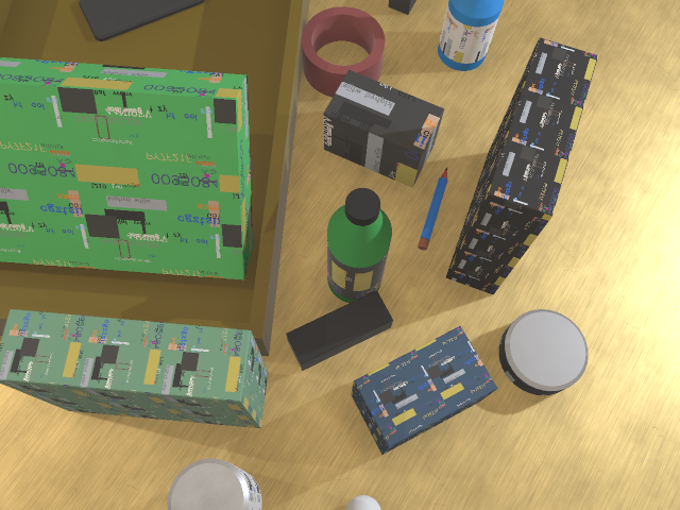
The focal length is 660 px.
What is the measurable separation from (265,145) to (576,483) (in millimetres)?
501

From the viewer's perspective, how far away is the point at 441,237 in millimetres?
747

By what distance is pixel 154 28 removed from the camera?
84.5 centimetres

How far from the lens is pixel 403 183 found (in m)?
0.769

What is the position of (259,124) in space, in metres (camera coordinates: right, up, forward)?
(-0.097, 0.157, 0.794)

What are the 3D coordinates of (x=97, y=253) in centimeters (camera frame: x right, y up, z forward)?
(-25.1, 0.2, 67.9)

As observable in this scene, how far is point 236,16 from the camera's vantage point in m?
0.854

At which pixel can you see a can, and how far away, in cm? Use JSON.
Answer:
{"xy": [543, 352], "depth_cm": 66.4}

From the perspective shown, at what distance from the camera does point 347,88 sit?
28.58 inches

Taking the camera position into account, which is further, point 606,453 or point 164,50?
point 164,50

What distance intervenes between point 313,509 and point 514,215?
1.117ft

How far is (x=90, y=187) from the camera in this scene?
0.631 m

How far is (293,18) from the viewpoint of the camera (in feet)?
2.508

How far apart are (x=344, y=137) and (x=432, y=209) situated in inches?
5.08

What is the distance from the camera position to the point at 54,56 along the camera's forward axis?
826 mm

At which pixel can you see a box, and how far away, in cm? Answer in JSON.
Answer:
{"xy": [135, 368], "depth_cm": 51.7}

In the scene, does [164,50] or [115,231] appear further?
[164,50]

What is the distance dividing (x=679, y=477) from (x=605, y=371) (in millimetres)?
122

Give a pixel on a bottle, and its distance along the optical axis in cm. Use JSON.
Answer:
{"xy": [357, 245], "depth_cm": 58.3}

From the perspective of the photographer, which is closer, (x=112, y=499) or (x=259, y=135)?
(x=112, y=499)
